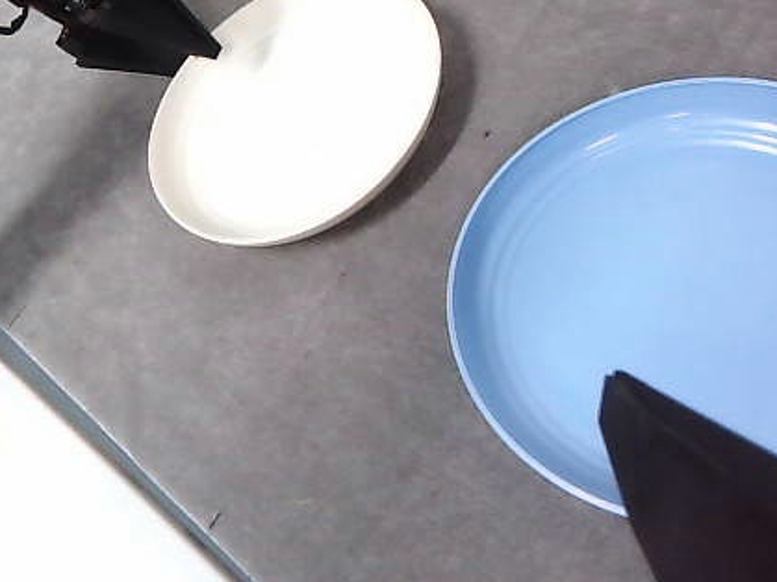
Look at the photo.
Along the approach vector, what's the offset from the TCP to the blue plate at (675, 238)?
236 mm in the pointing direction.

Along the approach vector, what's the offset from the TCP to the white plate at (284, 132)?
401 mm in the pointing direction.

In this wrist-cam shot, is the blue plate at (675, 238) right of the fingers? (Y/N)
Y.

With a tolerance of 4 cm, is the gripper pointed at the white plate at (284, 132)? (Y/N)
N.

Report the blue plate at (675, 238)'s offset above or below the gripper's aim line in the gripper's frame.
The up/down move of the end effector in its own frame that lines it up with the blue plate at (675, 238) is 78 mm down.

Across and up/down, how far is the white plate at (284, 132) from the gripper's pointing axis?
Go 5 mm to the left and 78 mm down.

